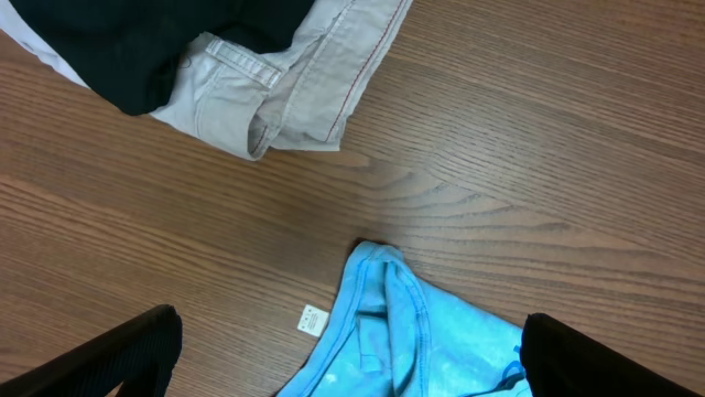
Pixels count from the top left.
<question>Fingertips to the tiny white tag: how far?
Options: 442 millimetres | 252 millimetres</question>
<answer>252 millimetres</answer>
